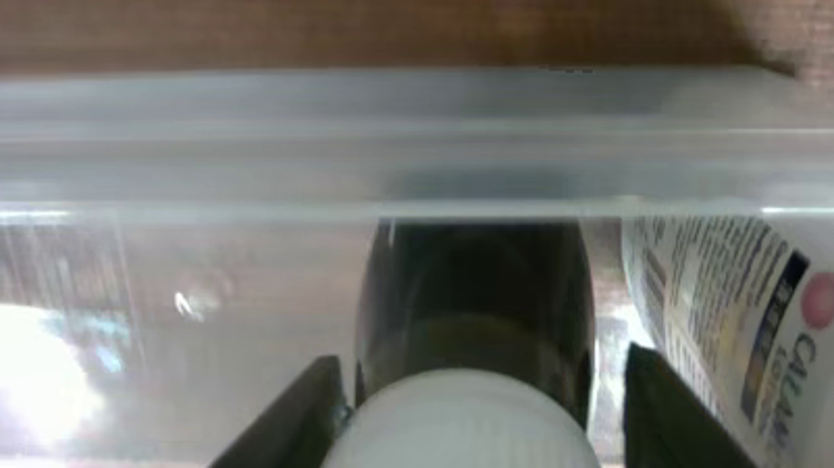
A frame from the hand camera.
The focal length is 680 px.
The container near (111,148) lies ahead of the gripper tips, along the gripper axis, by 0.080 metres.
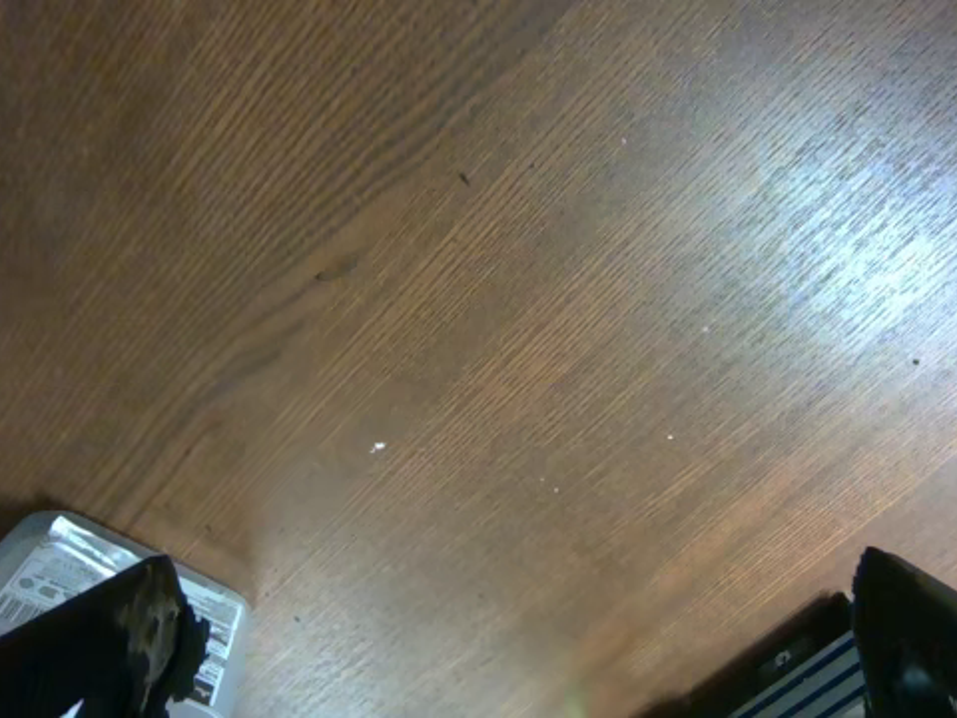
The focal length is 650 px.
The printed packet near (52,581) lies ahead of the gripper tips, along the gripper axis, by 0.123 metres.
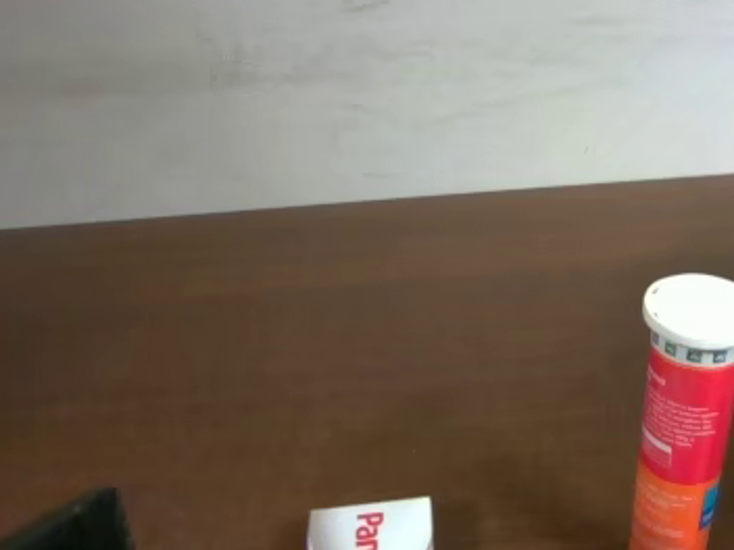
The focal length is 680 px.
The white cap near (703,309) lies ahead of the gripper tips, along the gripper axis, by 0.105 metres.
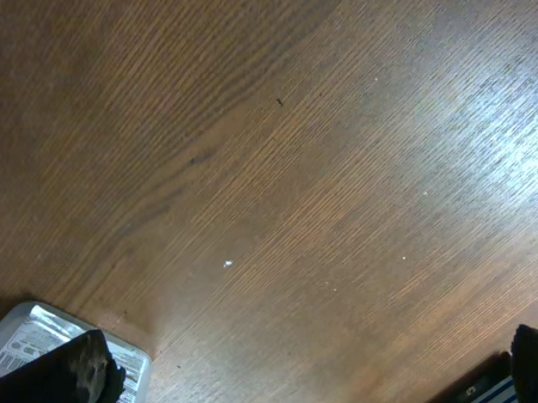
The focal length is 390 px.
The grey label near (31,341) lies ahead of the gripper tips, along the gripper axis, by 0.124 metres.
